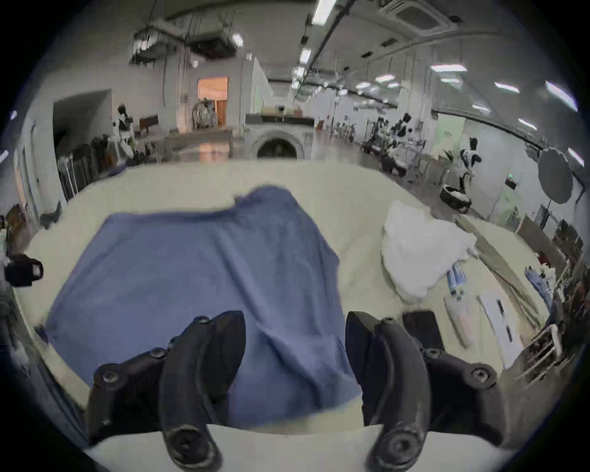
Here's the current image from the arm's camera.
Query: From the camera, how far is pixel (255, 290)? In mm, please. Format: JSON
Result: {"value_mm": 279}
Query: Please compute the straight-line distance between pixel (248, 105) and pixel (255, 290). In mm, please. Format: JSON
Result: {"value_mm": 6477}
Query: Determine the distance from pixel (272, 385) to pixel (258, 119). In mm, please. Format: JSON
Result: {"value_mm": 1546}
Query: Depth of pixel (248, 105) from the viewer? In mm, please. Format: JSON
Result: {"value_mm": 4697}
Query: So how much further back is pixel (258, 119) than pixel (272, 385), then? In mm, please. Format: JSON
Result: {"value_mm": 1025}
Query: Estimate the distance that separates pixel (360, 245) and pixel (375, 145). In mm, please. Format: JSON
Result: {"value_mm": 6850}
